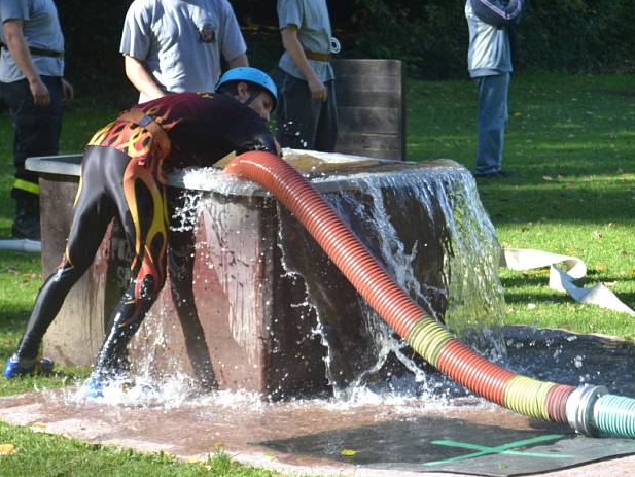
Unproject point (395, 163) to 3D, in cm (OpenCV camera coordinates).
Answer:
(38, -37, 681)

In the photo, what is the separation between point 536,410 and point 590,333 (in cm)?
232

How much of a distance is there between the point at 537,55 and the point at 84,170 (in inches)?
970

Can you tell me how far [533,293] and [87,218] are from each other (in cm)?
321

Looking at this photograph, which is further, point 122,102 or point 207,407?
point 122,102

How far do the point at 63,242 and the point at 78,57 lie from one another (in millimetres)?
18838

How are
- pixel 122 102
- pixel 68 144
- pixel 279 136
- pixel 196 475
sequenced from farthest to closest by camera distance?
pixel 122 102 > pixel 68 144 > pixel 279 136 > pixel 196 475

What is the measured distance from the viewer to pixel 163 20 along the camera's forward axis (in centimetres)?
702

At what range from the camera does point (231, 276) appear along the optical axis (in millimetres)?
5831

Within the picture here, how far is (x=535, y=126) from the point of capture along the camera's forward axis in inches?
744

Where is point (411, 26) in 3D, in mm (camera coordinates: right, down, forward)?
(1941, -4394, 28766)

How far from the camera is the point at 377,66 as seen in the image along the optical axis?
413 inches

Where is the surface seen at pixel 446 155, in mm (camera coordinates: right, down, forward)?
(1446, -937, 15630)

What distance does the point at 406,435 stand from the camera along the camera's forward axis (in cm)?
528

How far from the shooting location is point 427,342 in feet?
17.4

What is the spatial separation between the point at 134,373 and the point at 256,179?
1120 millimetres

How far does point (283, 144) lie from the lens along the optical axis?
9.06m

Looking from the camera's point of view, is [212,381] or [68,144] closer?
[212,381]

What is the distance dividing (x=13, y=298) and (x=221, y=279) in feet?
8.89

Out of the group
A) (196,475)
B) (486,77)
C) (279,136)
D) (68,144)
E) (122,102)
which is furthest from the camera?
(122,102)

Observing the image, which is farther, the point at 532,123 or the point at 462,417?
the point at 532,123

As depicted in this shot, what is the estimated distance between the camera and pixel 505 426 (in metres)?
5.42

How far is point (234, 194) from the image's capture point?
18.8 feet
